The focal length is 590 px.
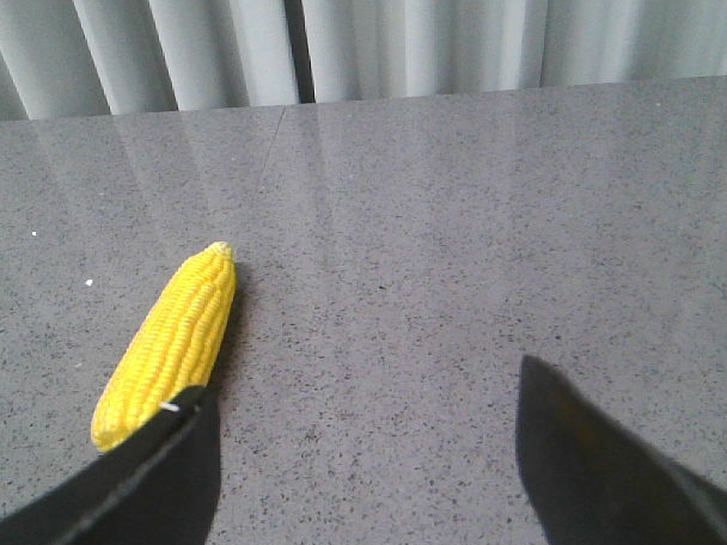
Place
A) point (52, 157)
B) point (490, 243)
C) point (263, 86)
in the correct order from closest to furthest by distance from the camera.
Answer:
1. point (490, 243)
2. point (52, 157)
3. point (263, 86)

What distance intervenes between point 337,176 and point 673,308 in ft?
1.025

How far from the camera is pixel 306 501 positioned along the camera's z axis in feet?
0.993

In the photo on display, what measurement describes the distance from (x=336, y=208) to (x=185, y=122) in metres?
0.283

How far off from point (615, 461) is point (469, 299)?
1.095ft

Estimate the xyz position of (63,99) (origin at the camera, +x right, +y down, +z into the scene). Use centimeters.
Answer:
(-37.6, -21.7, 74.1)

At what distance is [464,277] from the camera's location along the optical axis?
1.417 feet

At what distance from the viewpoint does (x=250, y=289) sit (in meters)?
0.441

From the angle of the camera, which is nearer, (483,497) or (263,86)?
(483,497)

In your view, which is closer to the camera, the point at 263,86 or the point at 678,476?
the point at 678,476

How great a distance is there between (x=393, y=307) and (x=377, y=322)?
18 mm

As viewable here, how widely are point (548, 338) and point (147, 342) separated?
0.244 metres

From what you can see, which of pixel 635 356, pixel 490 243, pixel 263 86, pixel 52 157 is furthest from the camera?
pixel 263 86

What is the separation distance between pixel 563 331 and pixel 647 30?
17.99 inches

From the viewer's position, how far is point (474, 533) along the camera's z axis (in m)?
0.283

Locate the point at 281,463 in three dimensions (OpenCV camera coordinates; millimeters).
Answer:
(-44, 103, 321)

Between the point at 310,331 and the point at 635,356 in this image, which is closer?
the point at 635,356

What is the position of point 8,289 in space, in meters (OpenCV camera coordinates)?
(-0.276, 0.013, 0.462)

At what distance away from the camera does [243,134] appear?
2.166 ft

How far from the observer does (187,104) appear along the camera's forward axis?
73.5 centimetres

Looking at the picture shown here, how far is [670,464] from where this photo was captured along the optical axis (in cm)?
8.1

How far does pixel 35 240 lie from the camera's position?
0.517m

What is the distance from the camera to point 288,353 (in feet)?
1.266
